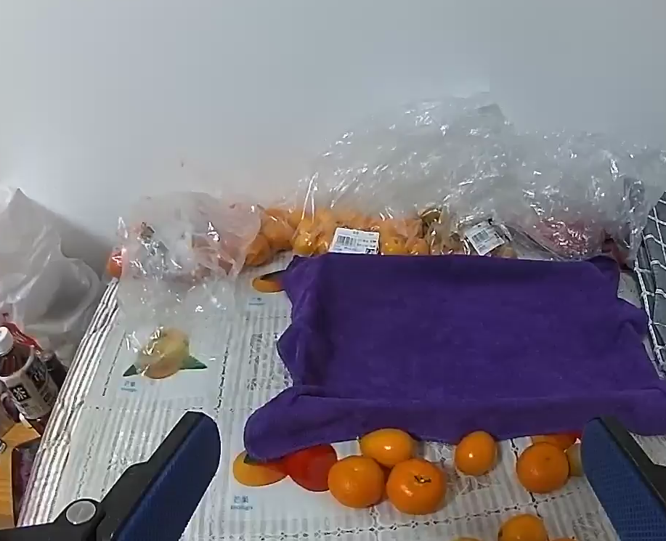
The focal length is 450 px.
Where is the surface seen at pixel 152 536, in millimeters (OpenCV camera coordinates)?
(-38, 51, 72)

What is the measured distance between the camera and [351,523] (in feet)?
0.933

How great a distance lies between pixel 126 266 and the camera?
0.442 m

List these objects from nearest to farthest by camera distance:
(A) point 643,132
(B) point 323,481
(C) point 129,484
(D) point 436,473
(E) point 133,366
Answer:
(C) point 129,484 → (D) point 436,473 → (B) point 323,481 → (E) point 133,366 → (A) point 643,132

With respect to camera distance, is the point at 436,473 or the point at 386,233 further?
the point at 386,233

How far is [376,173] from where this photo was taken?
56.6cm

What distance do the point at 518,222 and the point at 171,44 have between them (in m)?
0.511

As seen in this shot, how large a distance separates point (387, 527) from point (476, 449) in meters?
0.089

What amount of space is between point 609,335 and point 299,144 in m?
0.457

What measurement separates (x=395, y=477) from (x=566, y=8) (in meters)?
0.615

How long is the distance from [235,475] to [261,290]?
0.774 ft

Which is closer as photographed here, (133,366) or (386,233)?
(133,366)

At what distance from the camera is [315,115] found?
57.4 centimetres

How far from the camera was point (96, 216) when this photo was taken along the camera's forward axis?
0.639 m

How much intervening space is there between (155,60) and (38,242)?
283 mm

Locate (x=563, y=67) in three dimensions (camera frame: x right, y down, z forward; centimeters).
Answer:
(31.9, -29.9, 53.1)

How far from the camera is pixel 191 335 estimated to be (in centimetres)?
45.4

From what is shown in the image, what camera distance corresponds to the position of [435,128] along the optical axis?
21.84 inches

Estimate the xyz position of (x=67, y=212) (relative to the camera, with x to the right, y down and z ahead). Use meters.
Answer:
(-0.436, -0.097, 0.634)

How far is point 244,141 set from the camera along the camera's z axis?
1.934 feet

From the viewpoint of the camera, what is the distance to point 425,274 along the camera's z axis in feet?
1.619

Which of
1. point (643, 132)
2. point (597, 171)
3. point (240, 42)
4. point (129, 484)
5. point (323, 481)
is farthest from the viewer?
point (643, 132)
